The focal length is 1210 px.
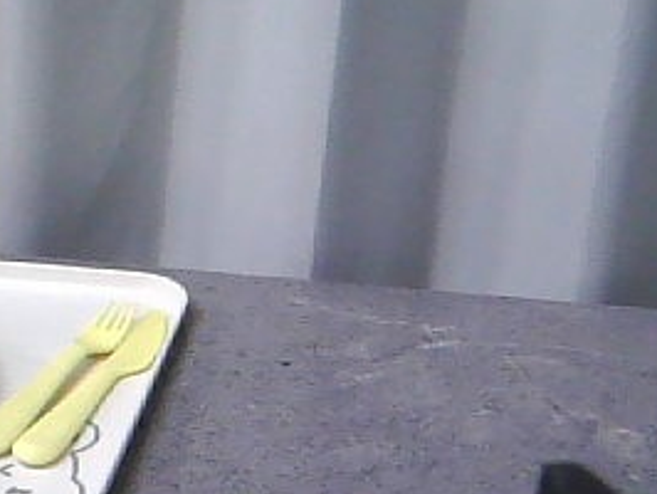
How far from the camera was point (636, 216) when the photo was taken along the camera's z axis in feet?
2.516

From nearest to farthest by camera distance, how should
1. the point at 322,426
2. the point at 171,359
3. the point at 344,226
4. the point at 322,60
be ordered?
the point at 322,426 → the point at 171,359 → the point at 322,60 → the point at 344,226

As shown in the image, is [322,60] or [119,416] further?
[322,60]

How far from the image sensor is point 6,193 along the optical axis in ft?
2.547

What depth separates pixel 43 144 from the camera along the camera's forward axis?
0.770 meters

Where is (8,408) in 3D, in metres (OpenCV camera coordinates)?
(-0.153, 0.077, 0.574)

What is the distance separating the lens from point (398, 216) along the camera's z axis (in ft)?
2.608

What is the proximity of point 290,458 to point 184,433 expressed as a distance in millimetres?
54

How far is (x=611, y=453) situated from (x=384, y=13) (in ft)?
0.967

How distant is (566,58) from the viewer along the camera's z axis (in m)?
0.733

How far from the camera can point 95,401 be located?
59.5cm

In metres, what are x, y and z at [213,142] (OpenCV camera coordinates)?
(-0.075, -0.069, 0.791)

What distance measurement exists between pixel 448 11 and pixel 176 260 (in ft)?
0.820

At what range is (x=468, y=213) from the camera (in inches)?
31.00

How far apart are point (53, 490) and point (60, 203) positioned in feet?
1.012

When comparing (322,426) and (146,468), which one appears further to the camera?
(322,426)

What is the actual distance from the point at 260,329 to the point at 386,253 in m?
0.136

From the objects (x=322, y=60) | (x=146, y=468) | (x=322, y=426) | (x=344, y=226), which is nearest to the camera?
(x=146, y=468)

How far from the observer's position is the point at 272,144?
2.527 ft

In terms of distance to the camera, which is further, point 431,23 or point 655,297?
point 655,297

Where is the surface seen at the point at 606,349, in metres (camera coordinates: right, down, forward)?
(0.156, 0.058, 0.700)

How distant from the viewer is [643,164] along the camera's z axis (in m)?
0.754

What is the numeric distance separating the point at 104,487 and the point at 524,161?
36.5 centimetres
